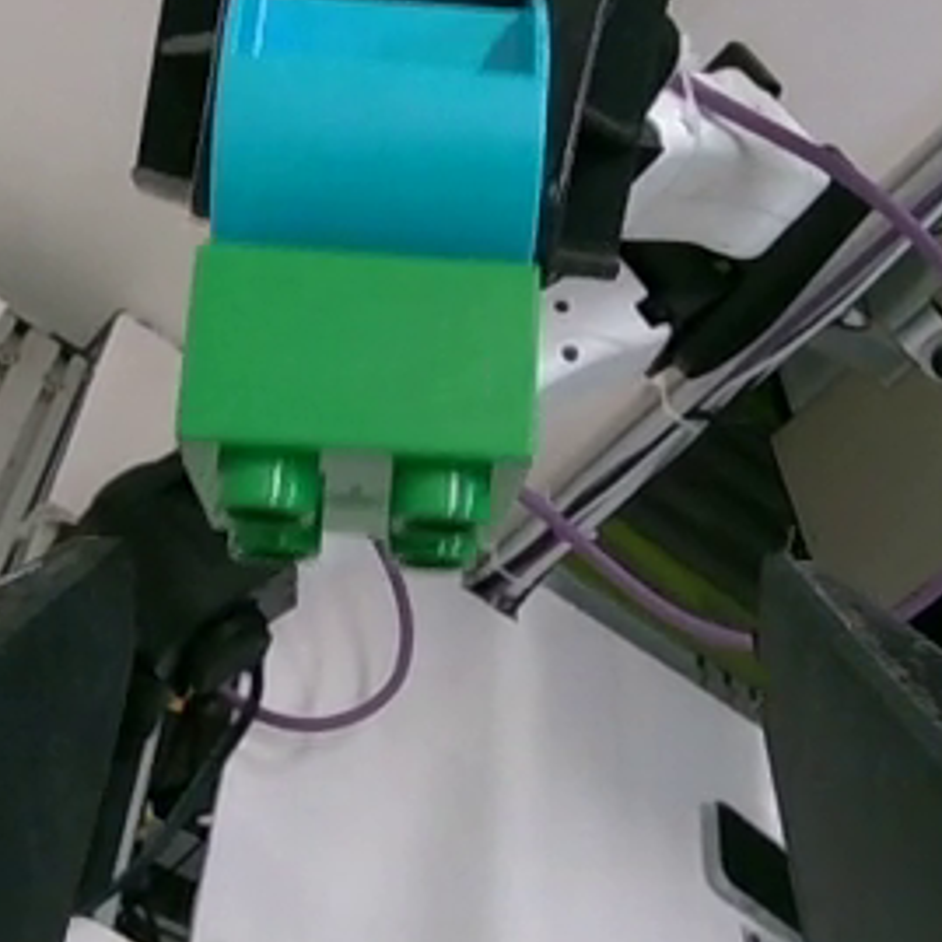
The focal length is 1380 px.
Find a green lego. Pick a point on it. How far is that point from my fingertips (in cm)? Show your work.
Where the fingertips would meet: at (434, 580), depth ≈ 14.9 cm
Green lego: at (355, 386), depth ≈ 12.5 cm
Forward = object depth - fingertip depth = 12.5 - 14.9 = -2.4 cm
Right of the fingertips ≈ -0.6 cm
Down from the fingertips ≈ -2.0 cm
Distance = √(forward² + right² + down²) = √((-2.4)² + (-0.6)² + (-2.0)²) = 3.2 cm
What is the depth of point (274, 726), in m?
0.700
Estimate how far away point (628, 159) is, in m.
0.233
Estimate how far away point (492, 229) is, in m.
0.135
